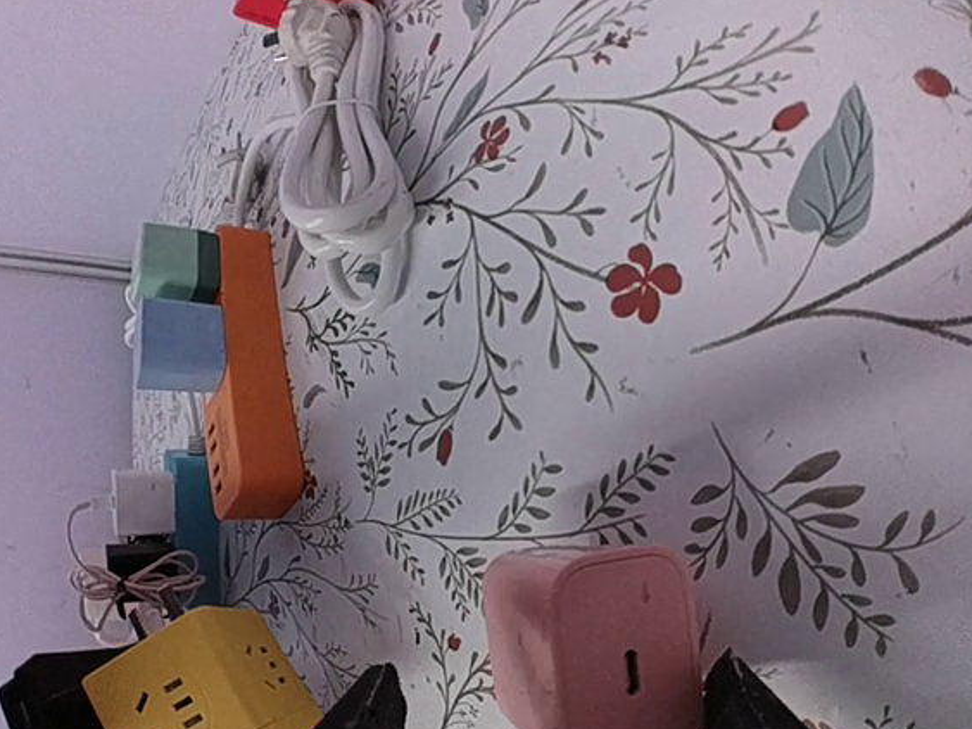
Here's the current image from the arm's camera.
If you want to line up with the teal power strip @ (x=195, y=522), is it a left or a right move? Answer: left
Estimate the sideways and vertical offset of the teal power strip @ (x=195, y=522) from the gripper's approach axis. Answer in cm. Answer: left by 23.4; down by 13.6
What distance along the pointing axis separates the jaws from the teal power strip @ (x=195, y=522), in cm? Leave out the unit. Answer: 20.8
